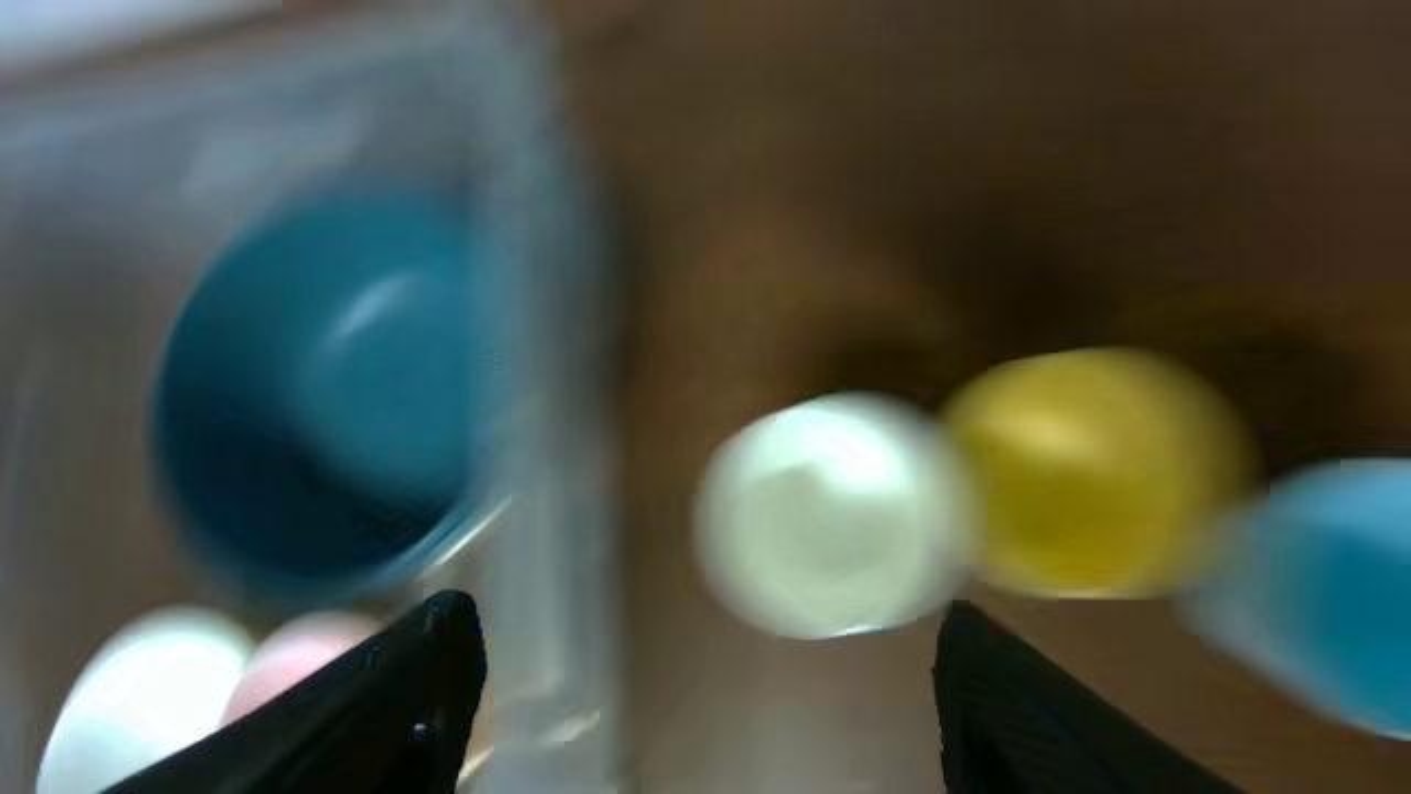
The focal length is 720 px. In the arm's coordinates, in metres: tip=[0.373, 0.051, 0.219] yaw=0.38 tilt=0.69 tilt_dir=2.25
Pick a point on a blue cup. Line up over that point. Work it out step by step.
Blue cup: at (1323, 596)
Going straight down, the gripper lands at: (809, 600)
Error right in the picture ≈ 0.150 m
Error up in the picture ≈ 0.004 m
Picture right, in the arm's axes = (cos(yaw), sin(yaw)) = (cos(0.38), sin(0.38)) = (0.929, 0.371)
Picture up, in the arm's axes = (-sin(yaw), cos(yaw)) = (-0.371, 0.929)
Move = error right × picture right + error up × picture up = 0.150 × (0.929, 0.371) + 0.004 × (-0.371, 0.929) = (0.138, 0.059) m
Goal = tip + move = (0.373, 0.051) + (0.138, 0.059) = (0.511, 0.110) m
Distance to move = √(0.138² + 0.059²) = 0.150 m
Lined up already (within 0.02 m)? 0.150 ≥ 0.02, so no
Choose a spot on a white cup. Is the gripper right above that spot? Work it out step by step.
White cup: at (827, 512)
Going straight down, the gripper lands at: (809, 600)
Error right in the picture ≈ 0.006 m
Error up in the picture ≈ 0.030 m
Picture right, in the arm's axes = (cos(yaw), sin(yaw)) = (cos(0.38), sin(0.38)) = (0.929, 0.371)
Picture up, in the arm's axes = (-sin(yaw), cos(yaw)) = (-0.371, 0.929)
Move = error right × picture right + error up × picture up = 0.006 × (0.929, 0.371) + 0.030 × (-0.371, 0.929) = (-0.006, 0.030) m
Goal = tip + move = (0.373, 0.051) + (-0.006, 0.030) = (0.367, 0.081) m
Distance to move = √((-0.006)² + 0.030²) = 0.031 m
Lined up (within 0.02 m)? 0.031 ≥ 0.02, so no
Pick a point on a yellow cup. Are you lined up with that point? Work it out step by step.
Yellow cup: at (1096, 468)
Going straight down, the gripper lands at: (809, 600)
Error right in the picture ≈ 0.094 m
Error up in the picture ≈ 0.043 m
Picture right, in the arm's axes = (cos(yaw), sin(yaw)) = (cos(0.38), sin(0.38)) = (0.929, 0.371)
Picture up, in the arm's axes = (-sin(yaw), cos(yaw)) = (-0.371, 0.929)
Move = error right × picture right + error up × picture up = 0.094 × (0.929, 0.371) + 0.043 × (-0.371, 0.929) = (0.071, 0.075) m
Goal = tip + move = (0.373, 0.051) + (0.071, 0.075) = (0.444, 0.126) m
Distance to move = √(0.071² + 0.075²) = 0.103 m
Lined up (within 0.02 m)? 0.103 ≥ 0.02, so no
